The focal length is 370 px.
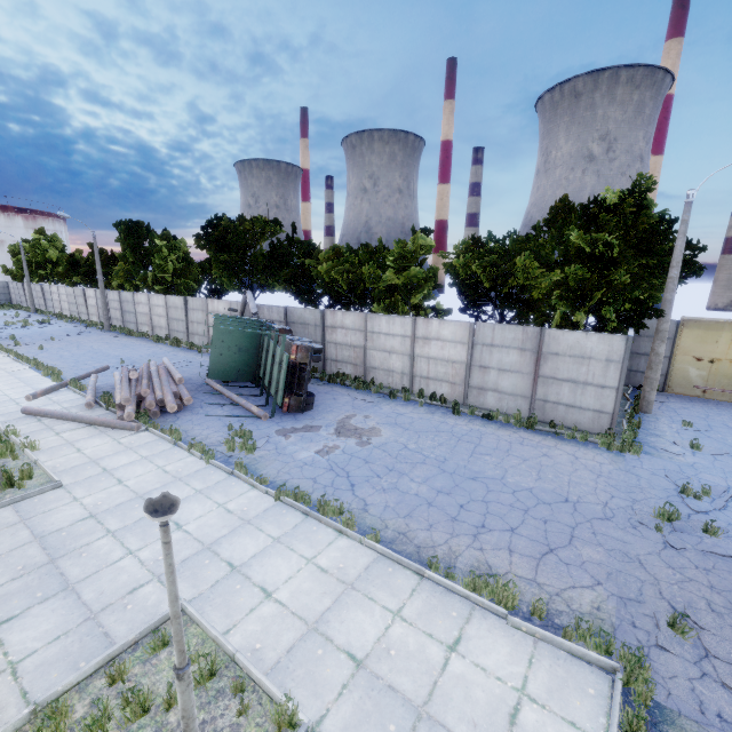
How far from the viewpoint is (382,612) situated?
20.3 ft

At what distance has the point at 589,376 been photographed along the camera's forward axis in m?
13.4

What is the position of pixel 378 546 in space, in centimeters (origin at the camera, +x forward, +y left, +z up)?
(753, -25, -370)

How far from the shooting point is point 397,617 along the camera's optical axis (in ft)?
20.1

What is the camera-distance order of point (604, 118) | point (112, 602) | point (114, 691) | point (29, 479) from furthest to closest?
point (604, 118)
point (29, 479)
point (112, 602)
point (114, 691)

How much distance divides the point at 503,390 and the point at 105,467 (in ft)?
46.8

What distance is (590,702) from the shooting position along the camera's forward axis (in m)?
4.93

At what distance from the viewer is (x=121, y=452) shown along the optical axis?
11.5 meters

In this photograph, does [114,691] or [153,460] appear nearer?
[114,691]

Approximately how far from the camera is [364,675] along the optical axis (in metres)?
5.21

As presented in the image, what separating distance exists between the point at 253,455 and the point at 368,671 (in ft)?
24.1

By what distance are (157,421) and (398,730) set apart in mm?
12811

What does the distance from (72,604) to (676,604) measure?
10490 mm

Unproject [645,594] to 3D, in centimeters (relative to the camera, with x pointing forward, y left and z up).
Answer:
(668, -510, -416)

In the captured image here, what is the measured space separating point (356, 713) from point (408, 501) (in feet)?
15.8

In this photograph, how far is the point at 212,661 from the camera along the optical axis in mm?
5066

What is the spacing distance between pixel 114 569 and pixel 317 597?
13.1 ft

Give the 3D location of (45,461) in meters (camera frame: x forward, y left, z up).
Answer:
(10.87, 9.53, -2.84)

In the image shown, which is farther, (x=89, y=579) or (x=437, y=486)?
(x=437, y=486)

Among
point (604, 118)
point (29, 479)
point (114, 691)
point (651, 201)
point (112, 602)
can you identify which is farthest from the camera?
point (604, 118)

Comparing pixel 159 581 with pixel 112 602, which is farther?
pixel 159 581

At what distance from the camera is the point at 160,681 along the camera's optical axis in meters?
5.09

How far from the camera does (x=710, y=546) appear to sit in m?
7.93
